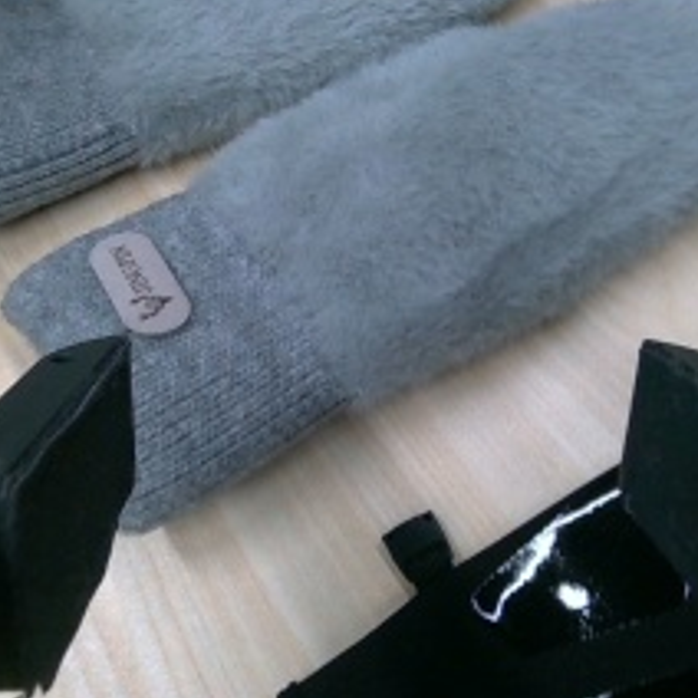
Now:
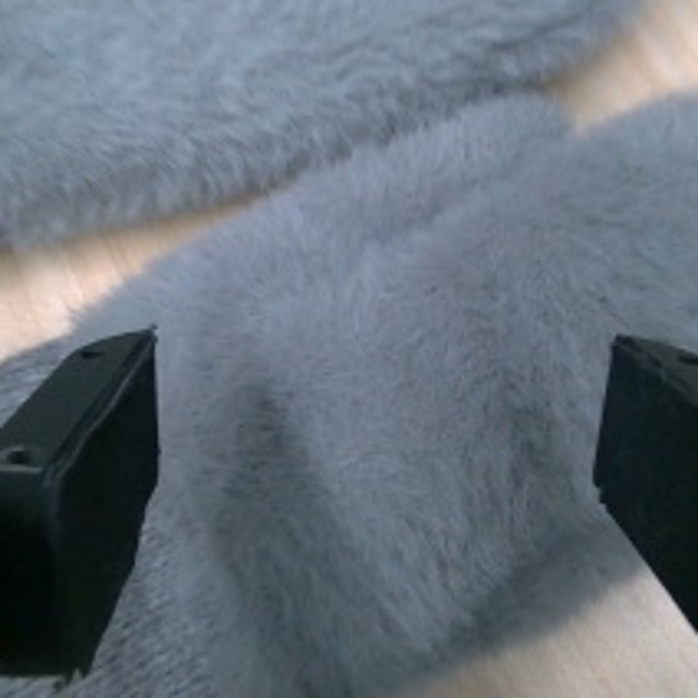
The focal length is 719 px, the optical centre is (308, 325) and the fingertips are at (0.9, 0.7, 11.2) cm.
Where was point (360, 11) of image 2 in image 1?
out of view
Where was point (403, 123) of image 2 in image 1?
[391, 49]
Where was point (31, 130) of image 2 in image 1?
[153, 76]
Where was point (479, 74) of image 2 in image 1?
[436, 13]
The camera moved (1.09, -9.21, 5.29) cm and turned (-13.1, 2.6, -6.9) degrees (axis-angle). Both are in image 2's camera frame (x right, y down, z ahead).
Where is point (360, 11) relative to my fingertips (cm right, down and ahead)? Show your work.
In image 1: out of view, so can't triangulate
Depth ≈ 14.9 cm
Right of the camera = (x − centre x) × depth ÷ focal length = (360 − 308) × 14.9 ÷ 719 = 1.1 cm
Down from the camera = (y − centre y) × depth ÷ focal length = (11 − 325) × 14.9 ÷ 719 = -6.5 cm
Offset = (right, down, depth) − fingertips = (1.1, -6.5, 14.9) − (0.9, 0.7, 11.2) = (0.2, -7.2, 3.7) cm
Would closing now pinch that exact spot? no
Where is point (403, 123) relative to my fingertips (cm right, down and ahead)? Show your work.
In image 1: (391, 49)
Lens distortion: small
Without the rotation = (391, 49) rotated by (13.1, -2.6, 6.9) degrees = (413, -147)
Shift in y = -147 − 123 = -270 px
Pixels from centre = -147 − 325 = -472 px
Depth = (focal length × move down − pixels from centre × move ahead) ÷ shift = (719 × (-9.21) − (-472) × 5.29) ÷ (-270) = (-6621.99 − (-2496.88)) ÷ (-270) = -4125.11 ÷ (-270) = 15.3 cm
Right of the camera = (x − centre x) × depth ÷ focal length = (403 − 308) × 15.3 ÷ 719 = 2.0 cm
Down from the camera = (y − centre y) × depth ÷ focal length = (123 − 325) × 15.3 ÷ 719 = -4.3 cm
Offset = (right, down, depth) − fingertips = (2.0, -4.3, 15.3) − (0.9, 0.7, 11.2) = (1.1, -5.0, 4.1) cm
Would closing now pinch that exact spot? no
